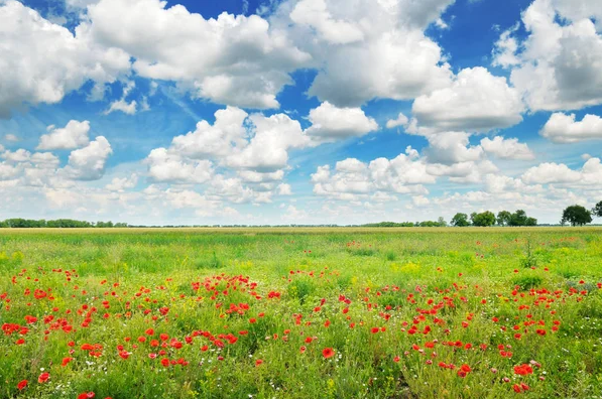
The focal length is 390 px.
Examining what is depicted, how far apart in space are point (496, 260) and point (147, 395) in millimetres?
15714

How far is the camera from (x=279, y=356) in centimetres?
523

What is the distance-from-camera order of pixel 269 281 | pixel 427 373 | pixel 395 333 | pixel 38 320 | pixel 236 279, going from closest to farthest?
pixel 427 373 → pixel 395 333 → pixel 38 320 → pixel 236 279 → pixel 269 281

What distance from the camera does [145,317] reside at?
652 centimetres

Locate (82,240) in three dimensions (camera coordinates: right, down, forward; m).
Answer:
(-16.85, 3.16, 29.94)

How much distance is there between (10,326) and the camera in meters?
5.50

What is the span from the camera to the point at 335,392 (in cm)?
450

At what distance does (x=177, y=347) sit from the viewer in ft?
14.6

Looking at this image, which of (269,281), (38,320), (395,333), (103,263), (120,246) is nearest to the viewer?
(395,333)

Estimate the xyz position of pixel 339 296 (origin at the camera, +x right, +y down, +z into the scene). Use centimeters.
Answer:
(81, 205, 819)

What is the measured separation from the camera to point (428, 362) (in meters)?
4.49

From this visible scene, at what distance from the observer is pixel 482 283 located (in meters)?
9.43

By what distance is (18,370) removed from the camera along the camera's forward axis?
5045mm

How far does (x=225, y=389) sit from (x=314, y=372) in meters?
1.09

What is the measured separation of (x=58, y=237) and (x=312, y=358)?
3683 centimetres

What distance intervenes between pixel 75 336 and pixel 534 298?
8.53m

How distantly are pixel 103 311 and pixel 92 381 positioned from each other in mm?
3678

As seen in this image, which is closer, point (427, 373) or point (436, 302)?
point (427, 373)

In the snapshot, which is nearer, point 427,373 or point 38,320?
point 427,373

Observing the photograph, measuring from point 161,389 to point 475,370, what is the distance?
399cm

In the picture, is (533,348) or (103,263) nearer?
(533,348)

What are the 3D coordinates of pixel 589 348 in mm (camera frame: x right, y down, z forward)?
(4185, 2162, 5653)

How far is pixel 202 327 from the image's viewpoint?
639cm
